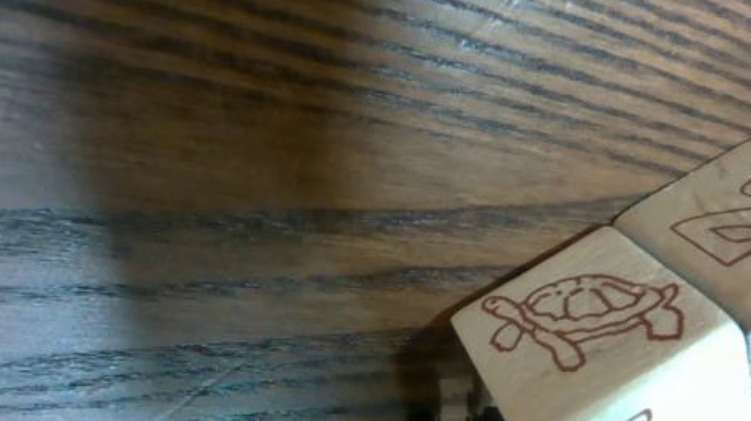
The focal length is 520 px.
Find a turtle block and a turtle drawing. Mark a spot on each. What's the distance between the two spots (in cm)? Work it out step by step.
Turtle block: at (606, 352), depth ≈ 7.1 cm
Turtle drawing: at (593, 306), depth ≈ 7.6 cm
Difference in the image plane ≈ 0.6 cm
Depth difference = 7.6 − 7.1 = 0.5 cm
Total distance = √(difference in the image plane² + depth difference²) = √(0.6² + 0.5²) = 0.8 cm
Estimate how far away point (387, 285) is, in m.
0.079
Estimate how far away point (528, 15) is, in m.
0.066
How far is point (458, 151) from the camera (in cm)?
7.2
